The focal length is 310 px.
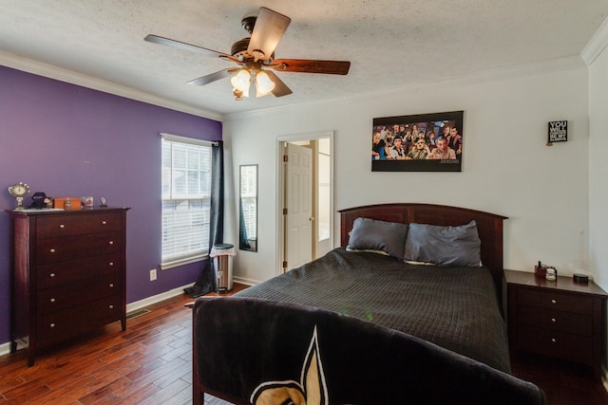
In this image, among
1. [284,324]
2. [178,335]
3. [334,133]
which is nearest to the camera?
[284,324]

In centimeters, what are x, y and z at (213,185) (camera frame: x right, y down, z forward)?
(-126, -24, 439)

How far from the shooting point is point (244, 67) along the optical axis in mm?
2002

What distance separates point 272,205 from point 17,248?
2570mm

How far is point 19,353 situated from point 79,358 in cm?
56

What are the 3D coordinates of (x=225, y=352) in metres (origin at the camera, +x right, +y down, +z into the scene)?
(-0.39, 0.74, 1.56)

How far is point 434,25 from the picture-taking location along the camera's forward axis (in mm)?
2072

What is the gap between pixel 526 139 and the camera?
9.20ft

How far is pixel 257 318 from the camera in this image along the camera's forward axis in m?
1.47

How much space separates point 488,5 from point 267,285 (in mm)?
2164

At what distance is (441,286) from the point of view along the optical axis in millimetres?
2100

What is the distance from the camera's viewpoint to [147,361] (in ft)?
8.17

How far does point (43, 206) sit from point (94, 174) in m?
0.57

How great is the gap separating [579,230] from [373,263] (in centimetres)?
171

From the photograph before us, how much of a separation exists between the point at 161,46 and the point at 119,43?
29 centimetres

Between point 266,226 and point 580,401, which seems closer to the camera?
point 580,401

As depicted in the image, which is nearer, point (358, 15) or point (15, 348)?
point (358, 15)

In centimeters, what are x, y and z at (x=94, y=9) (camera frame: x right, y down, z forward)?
(-127, -117, 191)

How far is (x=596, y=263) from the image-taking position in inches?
95.5

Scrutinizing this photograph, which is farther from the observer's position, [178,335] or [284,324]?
[178,335]

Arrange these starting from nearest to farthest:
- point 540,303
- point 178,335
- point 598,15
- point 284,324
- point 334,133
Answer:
1. point 284,324
2. point 598,15
3. point 540,303
4. point 178,335
5. point 334,133

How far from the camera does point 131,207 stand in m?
3.48

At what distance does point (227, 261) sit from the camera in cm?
414
